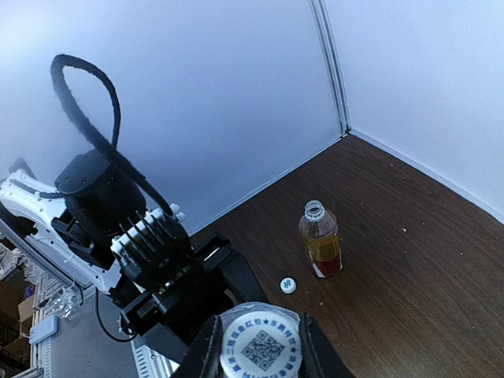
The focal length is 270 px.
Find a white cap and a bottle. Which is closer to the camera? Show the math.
White cap: pixel (287, 285), depth ≈ 50.8 cm
Bottle: pixel (319, 230), depth ≈ 41.2 cm
Depths: 41.2 < 50.8
Closer to the camera: bottle
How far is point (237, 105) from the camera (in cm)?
65.5
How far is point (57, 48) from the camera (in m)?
0.389
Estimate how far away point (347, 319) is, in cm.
42.4
